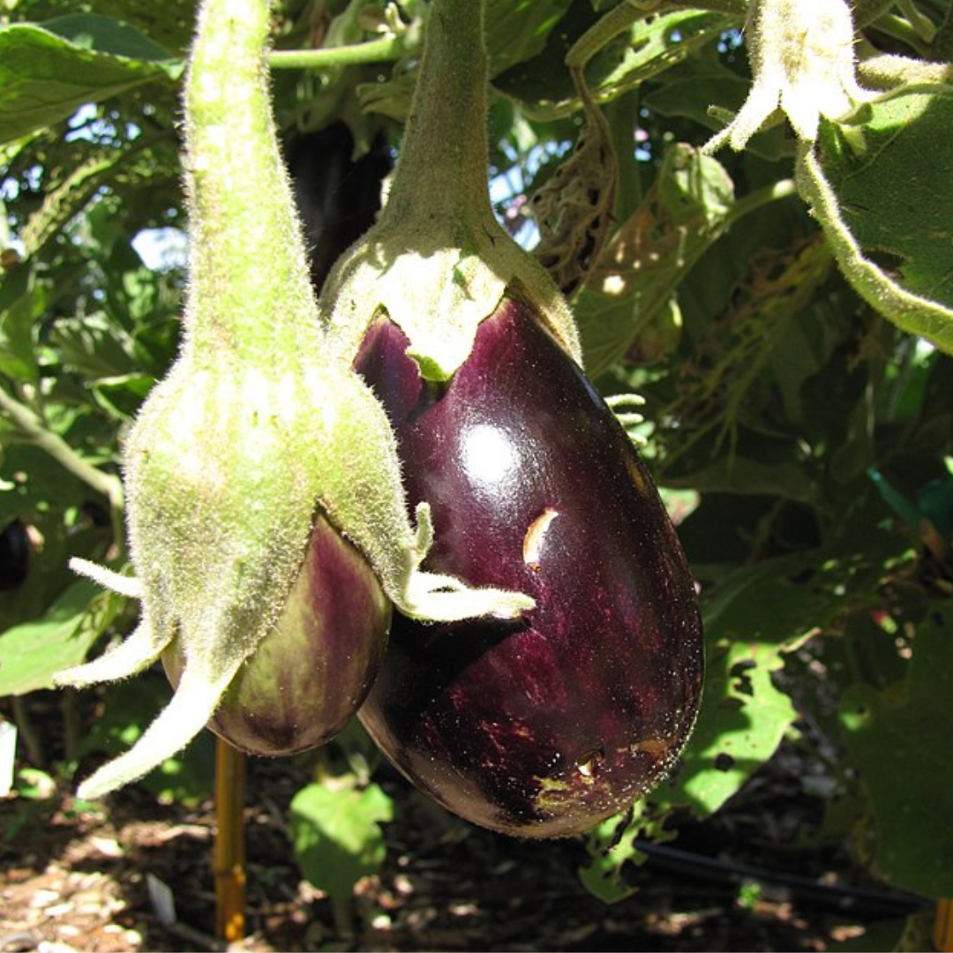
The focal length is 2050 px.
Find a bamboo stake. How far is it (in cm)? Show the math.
Location: (229, 843)
Edges: (226, 741), (229, 941)
Span in pixels = sqrt((229 - 226)**2 + (941 - 741)**2) = 200 px
True span ~ 10.0 cm
Depth = focal length * true span / span in pixels = 2050 * 10.0 / 200 = 102.5 cm
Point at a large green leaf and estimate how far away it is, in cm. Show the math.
Location: (746, 681)
Edges: (600, 896), (866, 510)
Span in pixels = sqrt((866 - 600)**2 + (896 - 510)**2) = 469 px
True span ~ 17.9 cm
Depth = focal length * true span / span in pixels = 2050 * 17.9 / 469 = 78.2 cm
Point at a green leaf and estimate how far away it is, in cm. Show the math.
Location: (610, 61)
Edges: (503, 92), (736, 19)
Span in pixels = sqrt((736 - 503)**2 + (92 - 19)**2) = 244 px
True span ~ 7.9 cm
Depth = focal length * true span / span in pixels = 2050 * 7.9 / 244 = 66.4 cm
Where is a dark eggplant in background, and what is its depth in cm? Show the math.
Location: (552, 546)
Edges: (496, 313), (568, 832)
Span in pixels = sqrt((568 - 496)**2 + (832 - 313)**2) = 524 px
True span ~ 13.0 cm
Depth = focal length * true span / span in pixels = 2050 * 13.0 / 524 = 50.9 cm
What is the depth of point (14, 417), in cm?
87.7
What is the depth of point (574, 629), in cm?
50.5
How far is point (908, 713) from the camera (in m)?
0.829
